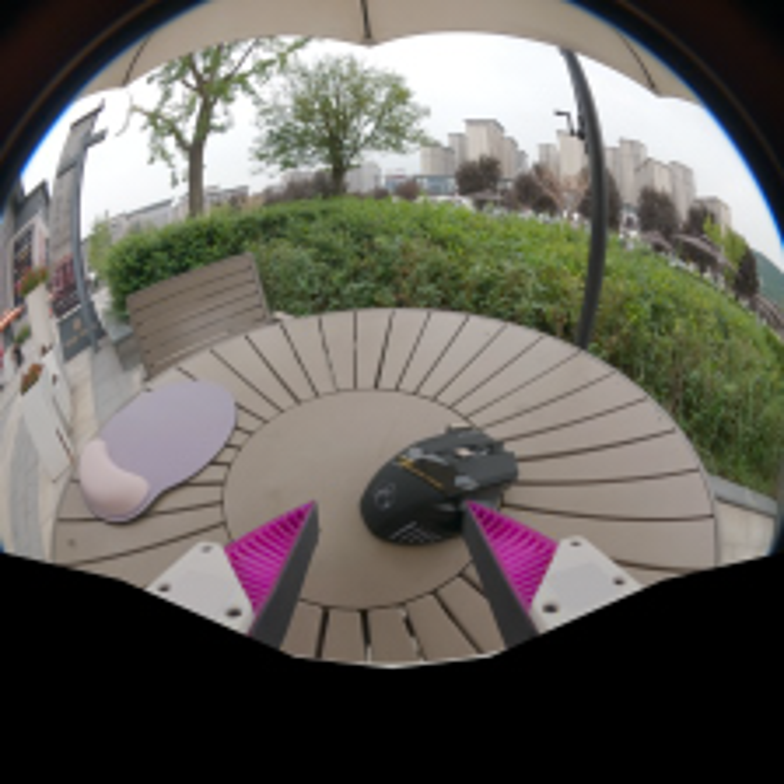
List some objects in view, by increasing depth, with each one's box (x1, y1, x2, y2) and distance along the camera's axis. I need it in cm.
black computer mouse: [360, 427, 518, 546], 19.3 cm
black metal pole: [560, 49, 609, 350], 56.0 cm

